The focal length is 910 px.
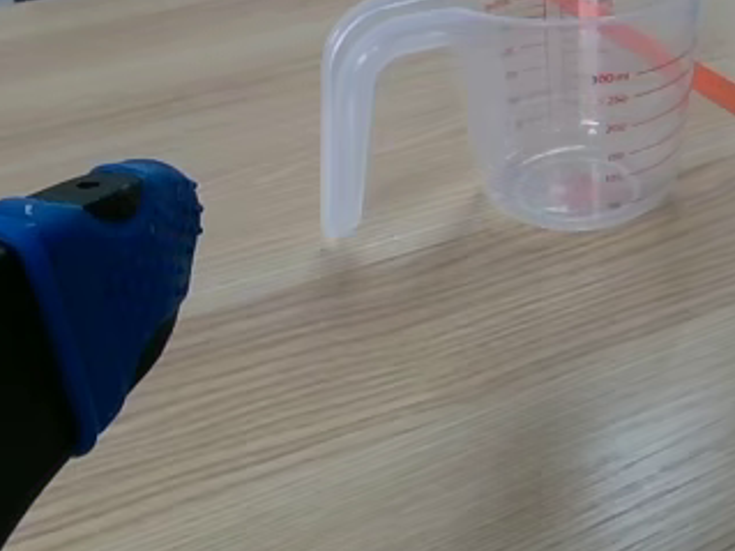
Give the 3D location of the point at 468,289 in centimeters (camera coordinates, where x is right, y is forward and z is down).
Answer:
(3.4, 30.3, 0.4)

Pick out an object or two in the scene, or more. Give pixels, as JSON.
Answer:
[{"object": "beaker", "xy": [572, 88]}]

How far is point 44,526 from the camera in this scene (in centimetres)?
24.6

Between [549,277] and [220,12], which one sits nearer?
[549,277]

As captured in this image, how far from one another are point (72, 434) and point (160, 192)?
0.03 metres

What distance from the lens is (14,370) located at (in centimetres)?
8.7

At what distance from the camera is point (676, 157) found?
310 millimetres

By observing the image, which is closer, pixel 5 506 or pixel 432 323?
pixel 5 506

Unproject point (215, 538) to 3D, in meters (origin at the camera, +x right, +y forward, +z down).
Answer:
(-0.037, 0.235, 0.065)

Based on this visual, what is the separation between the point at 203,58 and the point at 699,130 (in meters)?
0.27

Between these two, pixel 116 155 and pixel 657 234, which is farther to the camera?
pixel 116 155

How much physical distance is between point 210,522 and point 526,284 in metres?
0.12

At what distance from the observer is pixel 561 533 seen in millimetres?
220

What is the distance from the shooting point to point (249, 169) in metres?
0.39

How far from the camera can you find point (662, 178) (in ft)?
1.01

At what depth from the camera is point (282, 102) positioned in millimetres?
441

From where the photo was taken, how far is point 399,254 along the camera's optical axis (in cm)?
32.5

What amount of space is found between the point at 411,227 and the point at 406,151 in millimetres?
59
